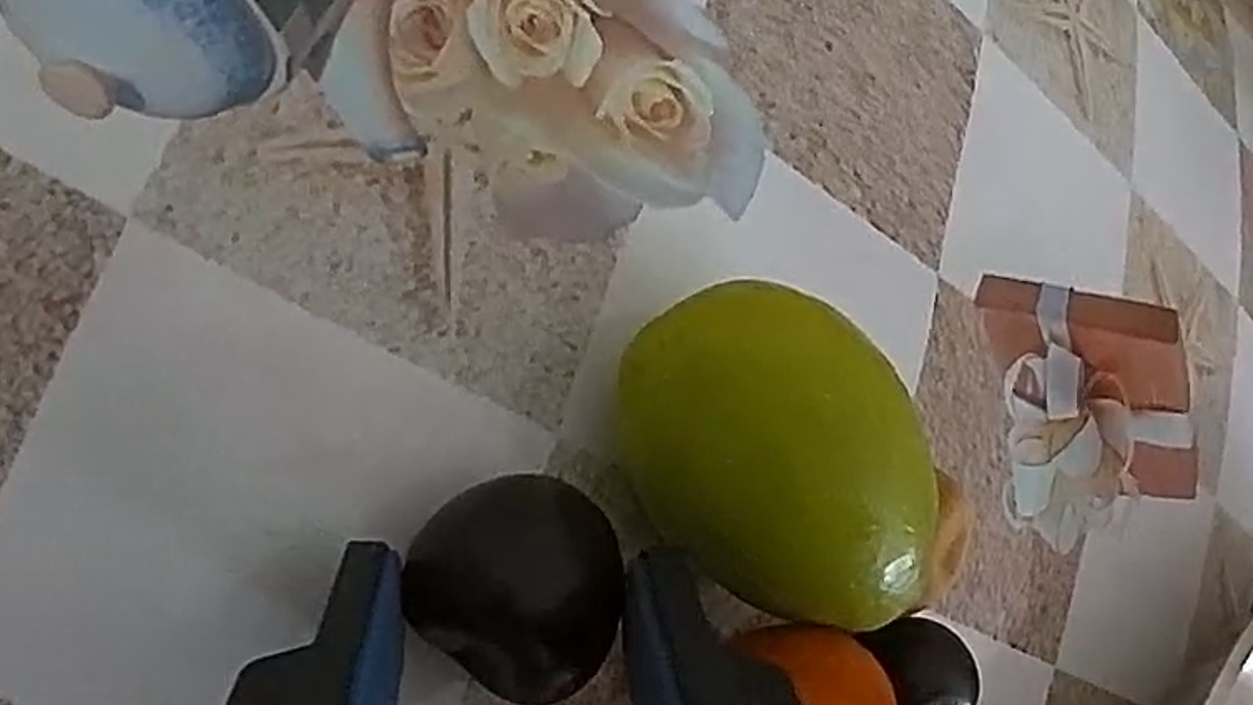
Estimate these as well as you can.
Question: how wide would u say the green fruit at pixel (775, 449) is
Answer: approximately 3.8 cm

